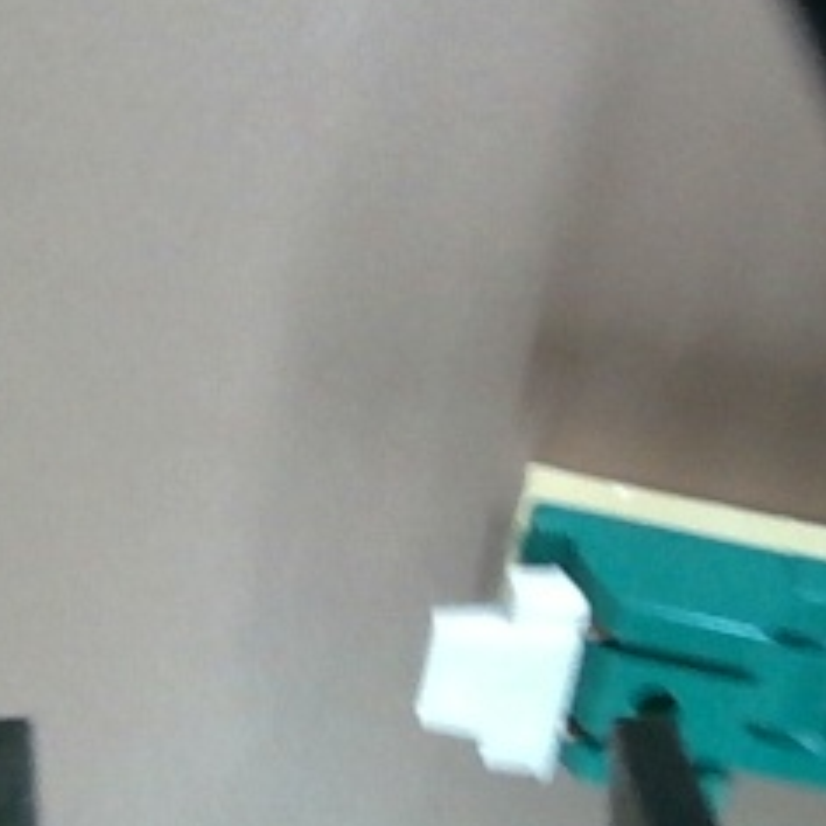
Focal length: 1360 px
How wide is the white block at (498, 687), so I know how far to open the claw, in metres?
0.03 m wide.
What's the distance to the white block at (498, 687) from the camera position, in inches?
Somewhere near 10 in.
